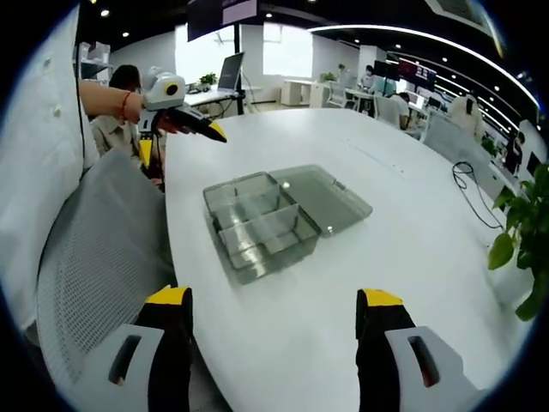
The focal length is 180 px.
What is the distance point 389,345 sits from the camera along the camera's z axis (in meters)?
0.063

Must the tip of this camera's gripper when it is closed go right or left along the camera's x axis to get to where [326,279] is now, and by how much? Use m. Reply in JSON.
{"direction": "right", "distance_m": 0.063}

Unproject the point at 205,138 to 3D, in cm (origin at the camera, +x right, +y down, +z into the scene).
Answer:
(-24.6, -25.3, 57.5)

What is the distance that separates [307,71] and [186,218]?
231.46 inches

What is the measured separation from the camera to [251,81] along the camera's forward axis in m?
4.014

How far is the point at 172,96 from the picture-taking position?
9.16 inches

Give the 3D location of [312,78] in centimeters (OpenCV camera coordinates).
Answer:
(115.4, -403.5, 442.2)

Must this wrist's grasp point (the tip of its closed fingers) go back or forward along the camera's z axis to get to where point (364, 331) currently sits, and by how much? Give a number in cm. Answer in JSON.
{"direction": "back", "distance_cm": 3.6}

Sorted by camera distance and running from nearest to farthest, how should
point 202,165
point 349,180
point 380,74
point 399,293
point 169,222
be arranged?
point 399,293
point 169,222
point 349,180
point 202,165
point 380,74

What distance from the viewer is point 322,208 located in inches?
11.04

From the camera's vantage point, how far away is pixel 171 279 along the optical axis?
0.232m

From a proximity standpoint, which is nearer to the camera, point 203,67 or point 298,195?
point 298,195

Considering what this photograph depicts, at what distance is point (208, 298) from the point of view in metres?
0.194

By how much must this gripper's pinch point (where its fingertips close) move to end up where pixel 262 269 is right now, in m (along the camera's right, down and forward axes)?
(-0.019, 0.006, 0.077)

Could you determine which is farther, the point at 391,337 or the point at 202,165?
the point at 202,165

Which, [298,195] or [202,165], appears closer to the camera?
[298,195]

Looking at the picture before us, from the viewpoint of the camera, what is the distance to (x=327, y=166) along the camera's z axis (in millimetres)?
429

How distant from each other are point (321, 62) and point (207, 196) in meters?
6.200

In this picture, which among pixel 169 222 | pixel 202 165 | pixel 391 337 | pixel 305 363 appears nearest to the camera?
pixel 391 337

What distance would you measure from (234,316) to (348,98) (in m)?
3.845

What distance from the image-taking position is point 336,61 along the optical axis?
4.199 metres

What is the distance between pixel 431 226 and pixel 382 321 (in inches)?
12.87

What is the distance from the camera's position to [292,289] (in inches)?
8.19

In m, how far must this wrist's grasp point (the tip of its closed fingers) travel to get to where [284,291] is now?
0.090

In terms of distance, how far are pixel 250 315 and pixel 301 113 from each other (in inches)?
36.10

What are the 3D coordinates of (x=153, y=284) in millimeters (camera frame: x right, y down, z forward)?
(-164, 101, 192)

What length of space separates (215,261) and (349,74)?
4.562 m
